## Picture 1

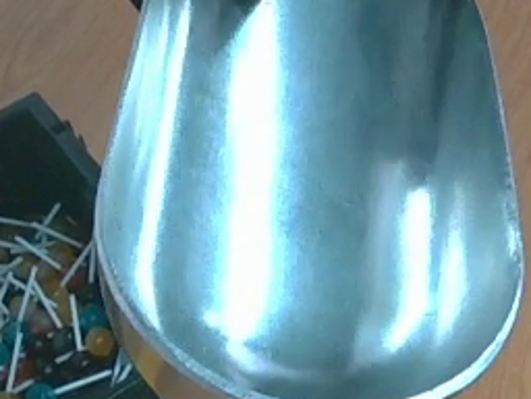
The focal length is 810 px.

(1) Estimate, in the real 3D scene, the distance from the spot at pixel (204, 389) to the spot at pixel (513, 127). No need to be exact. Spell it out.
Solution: Forty-three centimetres
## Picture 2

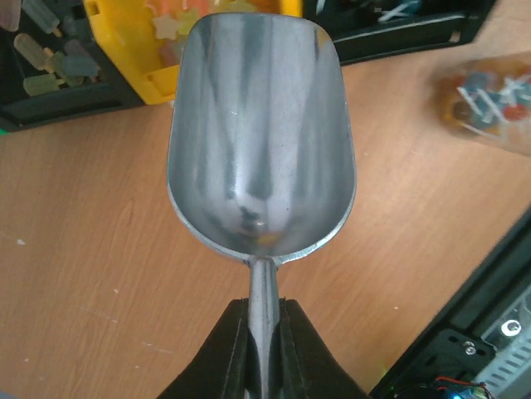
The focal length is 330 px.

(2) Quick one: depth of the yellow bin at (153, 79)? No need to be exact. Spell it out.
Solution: Twenty-three centimetres
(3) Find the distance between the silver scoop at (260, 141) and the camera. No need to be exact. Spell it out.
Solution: Eleven centimetres
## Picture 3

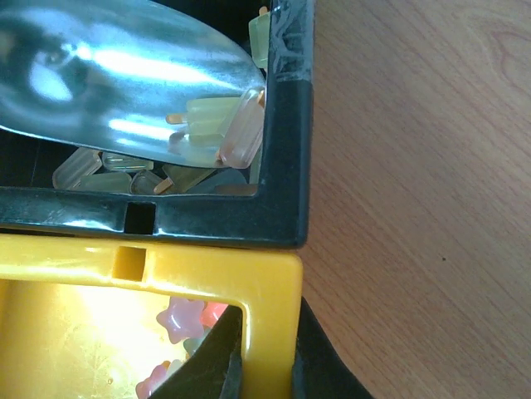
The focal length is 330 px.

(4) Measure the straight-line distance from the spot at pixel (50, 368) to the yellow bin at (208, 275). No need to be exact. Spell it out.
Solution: Twelve centimetres
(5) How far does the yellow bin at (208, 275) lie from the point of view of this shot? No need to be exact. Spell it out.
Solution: Seven centimetres
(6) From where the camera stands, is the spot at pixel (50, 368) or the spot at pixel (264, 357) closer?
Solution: The spot at pixel (264, 357)
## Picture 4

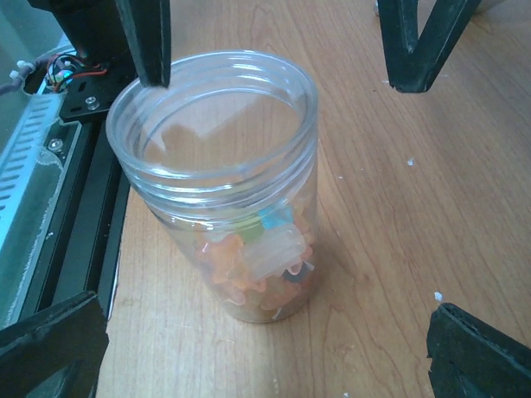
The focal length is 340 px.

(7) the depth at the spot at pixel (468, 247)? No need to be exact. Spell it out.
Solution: Nineteen centimetres
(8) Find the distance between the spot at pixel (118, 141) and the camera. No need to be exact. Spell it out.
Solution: Ten centimetres
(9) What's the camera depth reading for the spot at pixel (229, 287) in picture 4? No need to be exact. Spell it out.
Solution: Fifteen centimetres
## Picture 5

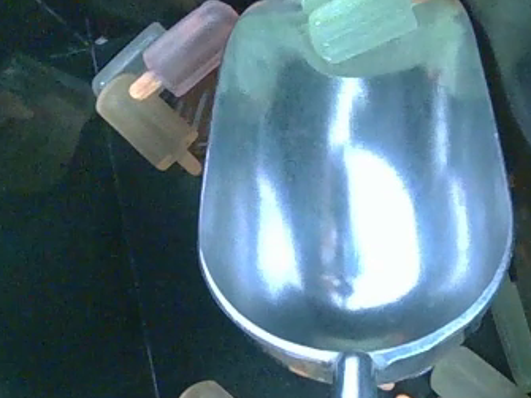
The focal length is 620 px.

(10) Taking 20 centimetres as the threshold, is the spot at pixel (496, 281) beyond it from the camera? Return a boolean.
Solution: False
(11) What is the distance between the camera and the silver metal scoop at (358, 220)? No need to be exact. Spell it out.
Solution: Eleven centimetres
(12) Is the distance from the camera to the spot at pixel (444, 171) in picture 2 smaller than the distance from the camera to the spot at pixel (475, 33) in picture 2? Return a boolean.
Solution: False
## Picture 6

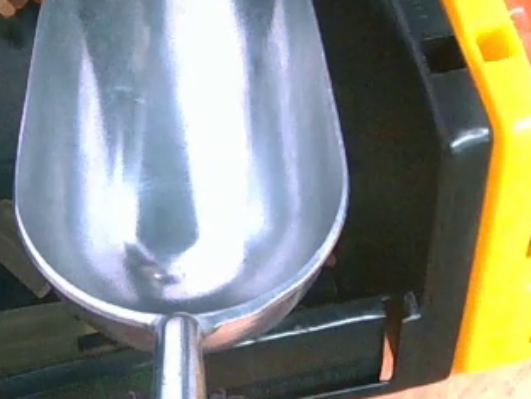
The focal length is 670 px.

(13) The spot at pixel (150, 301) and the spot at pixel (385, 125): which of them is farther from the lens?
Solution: The spot at pixel (385, 125)
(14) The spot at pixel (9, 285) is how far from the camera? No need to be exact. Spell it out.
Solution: Seventeen centimetres
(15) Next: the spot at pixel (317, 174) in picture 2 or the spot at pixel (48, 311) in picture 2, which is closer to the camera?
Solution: The spot at pixel (317, 174) in picture 2
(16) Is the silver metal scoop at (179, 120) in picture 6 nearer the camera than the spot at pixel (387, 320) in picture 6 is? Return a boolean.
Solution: True
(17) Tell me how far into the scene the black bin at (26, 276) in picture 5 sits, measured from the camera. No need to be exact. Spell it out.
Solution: Thirteen centimetres
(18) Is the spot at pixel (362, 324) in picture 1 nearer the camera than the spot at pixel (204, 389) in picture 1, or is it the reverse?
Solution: The spot at pixel (204, 389) in picture 1
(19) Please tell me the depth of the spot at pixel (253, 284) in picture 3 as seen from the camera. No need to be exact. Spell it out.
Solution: Seven centimetres
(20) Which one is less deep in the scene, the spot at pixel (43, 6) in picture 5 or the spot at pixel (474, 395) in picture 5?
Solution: The spot at pixel (474, 395) in picture 5
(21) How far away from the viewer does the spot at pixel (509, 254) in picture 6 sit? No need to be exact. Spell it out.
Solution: Fourteen centimetres
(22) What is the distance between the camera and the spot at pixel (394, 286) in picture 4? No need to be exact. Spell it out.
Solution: Nineteen centimetres
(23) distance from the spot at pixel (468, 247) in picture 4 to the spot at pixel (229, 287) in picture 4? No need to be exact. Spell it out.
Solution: Fourteen centimetres
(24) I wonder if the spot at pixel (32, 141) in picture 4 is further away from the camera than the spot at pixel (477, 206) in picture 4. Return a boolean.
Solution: True
